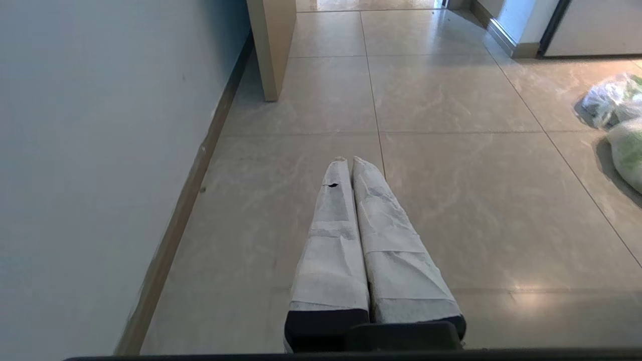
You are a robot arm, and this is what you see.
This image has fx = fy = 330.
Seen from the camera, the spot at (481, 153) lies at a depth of 112 cm.
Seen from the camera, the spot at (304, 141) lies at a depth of 118 cm.
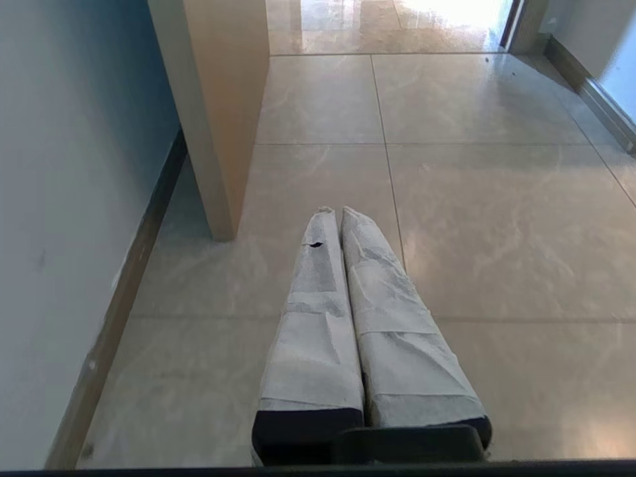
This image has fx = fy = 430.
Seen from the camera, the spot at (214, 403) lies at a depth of 76 cm.
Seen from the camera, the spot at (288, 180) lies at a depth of 119 cm.
